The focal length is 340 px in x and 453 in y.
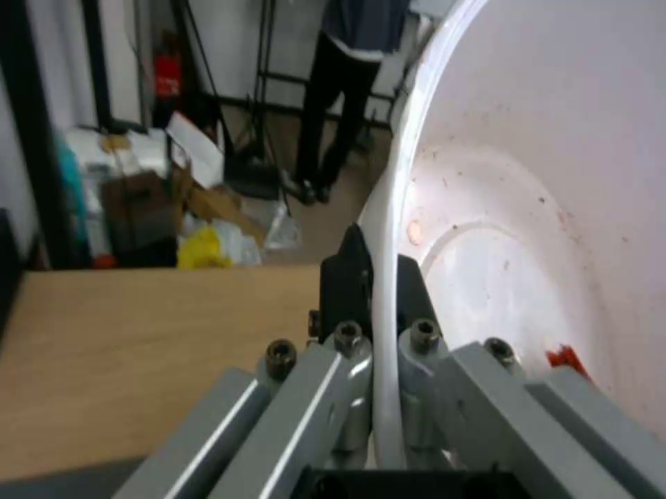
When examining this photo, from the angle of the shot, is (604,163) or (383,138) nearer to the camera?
(604,163)

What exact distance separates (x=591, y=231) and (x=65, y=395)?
57.7 cm

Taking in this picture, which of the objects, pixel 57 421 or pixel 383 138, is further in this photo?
pixel 383 138

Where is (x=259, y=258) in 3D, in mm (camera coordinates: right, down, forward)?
(-374, 32, 1756)

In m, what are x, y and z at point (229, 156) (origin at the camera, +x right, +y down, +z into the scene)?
(-0.658, -0.454, 2.166)

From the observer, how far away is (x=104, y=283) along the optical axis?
0.547 meters

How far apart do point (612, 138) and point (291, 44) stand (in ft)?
8.680

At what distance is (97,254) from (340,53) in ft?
4.659

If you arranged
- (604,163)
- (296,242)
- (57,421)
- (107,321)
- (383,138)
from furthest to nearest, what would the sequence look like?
(383,138)
(296,242)
(107,321)
(57,421)
(604,163)

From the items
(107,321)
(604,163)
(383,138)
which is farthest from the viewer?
(383,138)

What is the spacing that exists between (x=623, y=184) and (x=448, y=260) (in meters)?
0.110

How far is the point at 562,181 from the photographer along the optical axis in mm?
217

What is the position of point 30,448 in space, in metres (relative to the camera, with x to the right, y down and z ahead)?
(-0.351, 0.173, 0.391)

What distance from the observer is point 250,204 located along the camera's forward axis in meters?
1.955

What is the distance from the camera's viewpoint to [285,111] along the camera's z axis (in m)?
2.860

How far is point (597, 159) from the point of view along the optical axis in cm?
20.5

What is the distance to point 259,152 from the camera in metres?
2.226

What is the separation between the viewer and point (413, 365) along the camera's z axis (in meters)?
0.096

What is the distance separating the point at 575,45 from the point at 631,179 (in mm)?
72

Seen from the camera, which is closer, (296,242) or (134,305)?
(134,305)

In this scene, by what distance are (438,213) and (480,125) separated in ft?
0.152

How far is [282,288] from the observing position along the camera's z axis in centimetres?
64.8

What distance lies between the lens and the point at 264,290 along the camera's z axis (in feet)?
2.077
